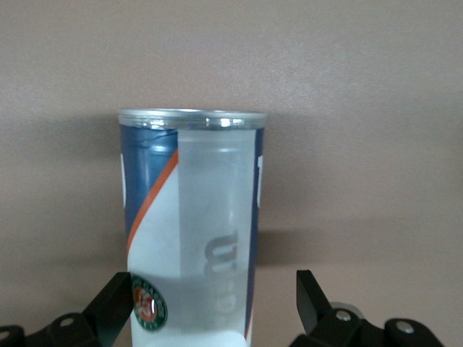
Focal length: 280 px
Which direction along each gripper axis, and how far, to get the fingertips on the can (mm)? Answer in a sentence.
8 millimetres left, 44 millimetres up and 32 millimetres back to get there.
